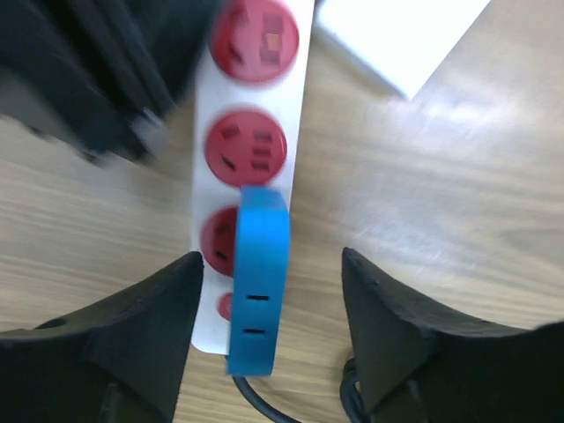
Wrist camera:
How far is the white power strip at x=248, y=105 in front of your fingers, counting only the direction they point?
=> About 2.1 inches, forward only.
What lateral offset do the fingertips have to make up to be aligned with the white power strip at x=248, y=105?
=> It comes to 0.4 inches left.
